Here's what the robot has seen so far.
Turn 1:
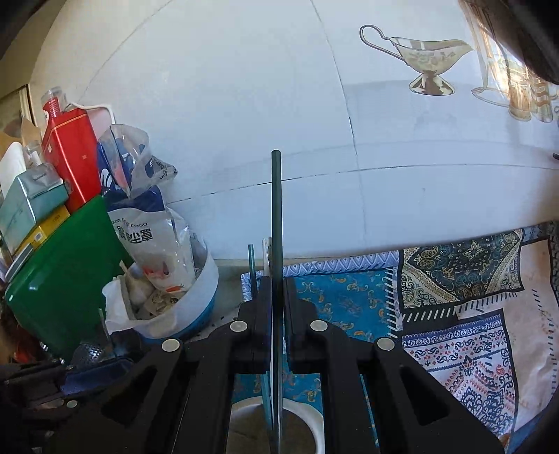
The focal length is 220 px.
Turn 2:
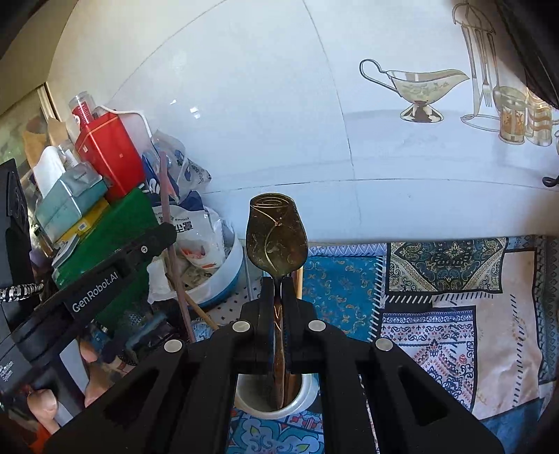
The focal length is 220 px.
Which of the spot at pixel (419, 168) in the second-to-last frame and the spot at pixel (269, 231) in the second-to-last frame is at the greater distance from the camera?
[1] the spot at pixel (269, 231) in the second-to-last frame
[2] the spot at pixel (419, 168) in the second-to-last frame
[1] the spot at pixel (269, 231) in the second-to-last frame
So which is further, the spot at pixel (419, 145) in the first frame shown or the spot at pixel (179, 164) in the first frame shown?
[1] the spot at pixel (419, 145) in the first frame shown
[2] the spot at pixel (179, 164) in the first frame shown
[2] the spot at pixel (179, 164) in the first frame shown
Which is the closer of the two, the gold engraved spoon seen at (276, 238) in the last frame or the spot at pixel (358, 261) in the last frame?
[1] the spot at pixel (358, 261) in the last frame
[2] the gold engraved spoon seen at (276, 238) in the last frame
[2] the gold engraved spoon seen at (276, 238) in the last frame
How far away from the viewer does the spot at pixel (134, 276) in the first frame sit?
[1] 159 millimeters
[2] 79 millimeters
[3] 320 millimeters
[3] 320 millimeters
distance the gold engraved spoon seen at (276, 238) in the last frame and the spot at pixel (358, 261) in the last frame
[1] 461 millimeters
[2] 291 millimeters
[2] 291 millimeters
